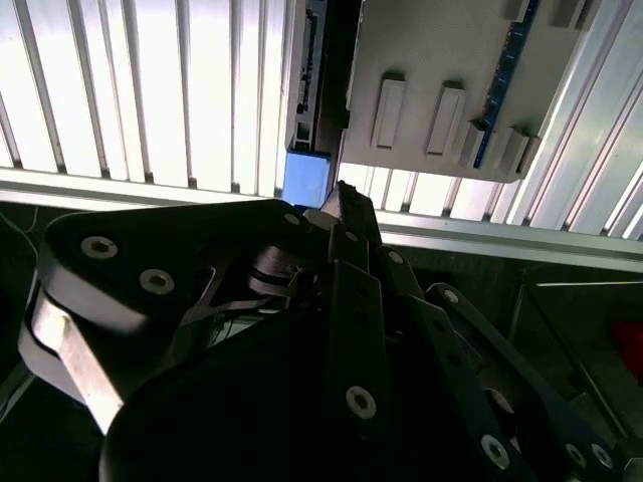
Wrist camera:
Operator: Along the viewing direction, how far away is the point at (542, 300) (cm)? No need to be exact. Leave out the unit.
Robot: 119
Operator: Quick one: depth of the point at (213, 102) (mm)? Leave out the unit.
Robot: 326
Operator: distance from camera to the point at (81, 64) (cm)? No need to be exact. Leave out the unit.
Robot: 31
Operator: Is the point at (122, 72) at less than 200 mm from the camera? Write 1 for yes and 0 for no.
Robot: 0
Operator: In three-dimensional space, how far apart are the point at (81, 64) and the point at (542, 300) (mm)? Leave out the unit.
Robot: 1270
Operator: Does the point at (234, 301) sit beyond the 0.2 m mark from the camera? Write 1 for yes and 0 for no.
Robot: 0
